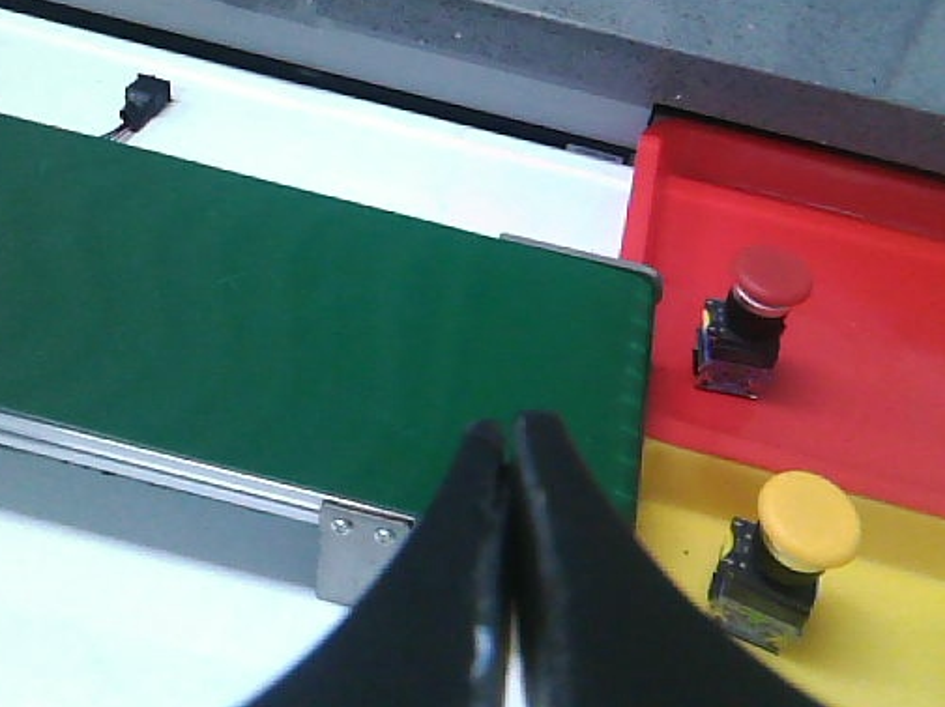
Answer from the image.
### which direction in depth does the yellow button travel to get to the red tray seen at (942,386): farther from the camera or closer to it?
farther

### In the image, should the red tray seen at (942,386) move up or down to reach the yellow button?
down

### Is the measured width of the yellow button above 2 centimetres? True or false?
true

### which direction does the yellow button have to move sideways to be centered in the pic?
left

